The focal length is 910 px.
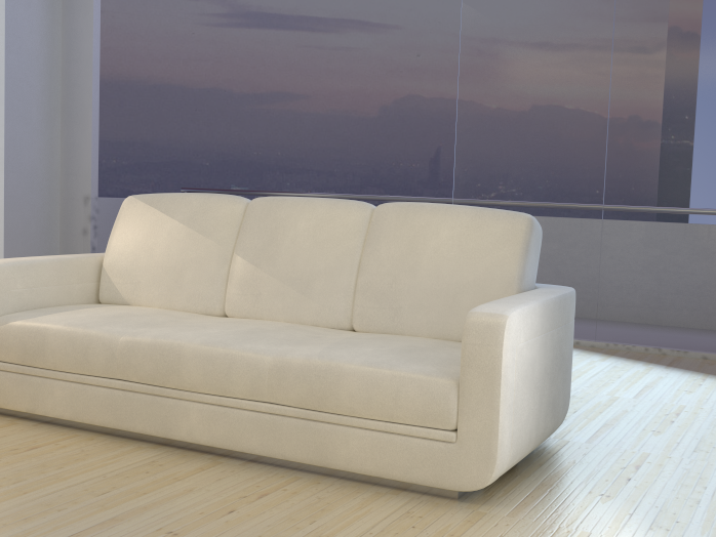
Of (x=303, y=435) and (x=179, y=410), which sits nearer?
(x=303, y=435)

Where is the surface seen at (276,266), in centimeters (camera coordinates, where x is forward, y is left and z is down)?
(354, 31, -1)

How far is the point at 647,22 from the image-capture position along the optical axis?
5317 mm

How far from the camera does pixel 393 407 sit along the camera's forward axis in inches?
106

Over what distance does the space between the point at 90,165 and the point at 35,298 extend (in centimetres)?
389

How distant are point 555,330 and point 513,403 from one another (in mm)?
449

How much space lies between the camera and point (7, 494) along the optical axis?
260cm

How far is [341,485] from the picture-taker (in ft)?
9.02

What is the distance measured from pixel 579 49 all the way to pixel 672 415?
2623 mm

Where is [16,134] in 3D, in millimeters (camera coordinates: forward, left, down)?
(7109, 2596, -1021)

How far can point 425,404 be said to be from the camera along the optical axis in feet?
8.64

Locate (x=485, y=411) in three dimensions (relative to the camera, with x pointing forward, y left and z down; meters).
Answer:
(2.55, -0.36, 0.40)

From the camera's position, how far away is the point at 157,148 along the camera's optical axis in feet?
35.2

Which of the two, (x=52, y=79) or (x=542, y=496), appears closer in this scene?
(x=542, y=496)

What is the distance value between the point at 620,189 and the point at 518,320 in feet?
10.2

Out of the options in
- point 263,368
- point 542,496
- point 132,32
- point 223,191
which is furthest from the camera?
point 132,32

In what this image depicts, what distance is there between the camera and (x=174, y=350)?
10.0 feet

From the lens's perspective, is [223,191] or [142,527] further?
[223,191]

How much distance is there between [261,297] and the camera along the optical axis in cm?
354

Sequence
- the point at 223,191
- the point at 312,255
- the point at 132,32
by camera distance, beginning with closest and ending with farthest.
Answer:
the point at 312,255, the point at 223,191, the point at 132,32

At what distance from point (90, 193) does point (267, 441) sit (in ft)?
16.3

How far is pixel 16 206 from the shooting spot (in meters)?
7.16

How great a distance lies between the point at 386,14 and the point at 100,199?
5.11 m
